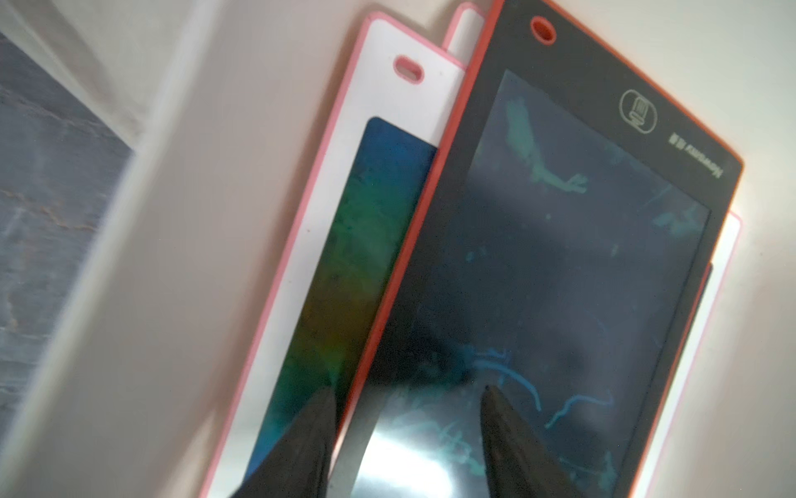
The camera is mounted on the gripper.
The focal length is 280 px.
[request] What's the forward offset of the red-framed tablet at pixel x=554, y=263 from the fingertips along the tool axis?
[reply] 0.031m
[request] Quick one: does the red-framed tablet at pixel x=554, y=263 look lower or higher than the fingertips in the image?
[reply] higher
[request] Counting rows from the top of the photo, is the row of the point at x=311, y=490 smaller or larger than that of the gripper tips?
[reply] larger
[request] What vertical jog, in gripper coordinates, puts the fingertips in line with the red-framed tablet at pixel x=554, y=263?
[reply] 0.034m up
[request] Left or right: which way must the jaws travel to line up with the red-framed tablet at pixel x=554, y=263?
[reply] right
